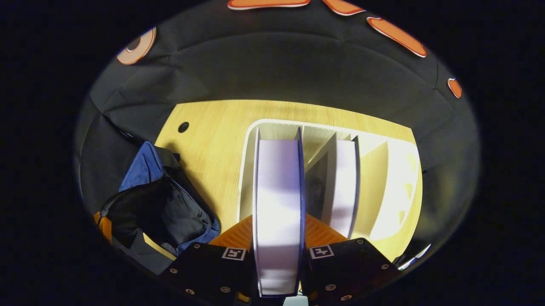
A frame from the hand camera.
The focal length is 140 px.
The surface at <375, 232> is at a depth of 16 cm.
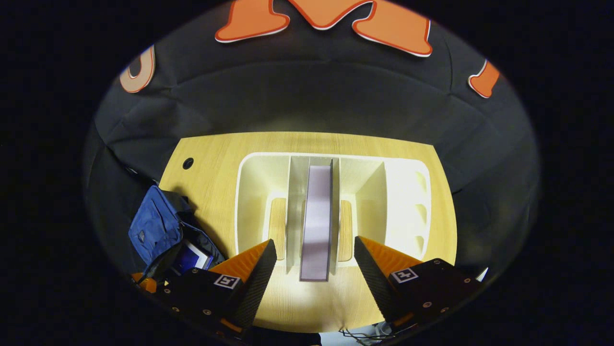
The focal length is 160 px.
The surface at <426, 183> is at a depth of 23 cm.
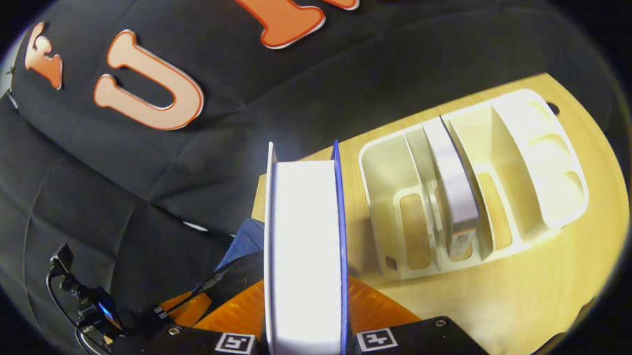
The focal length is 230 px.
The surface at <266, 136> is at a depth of 59 cm.
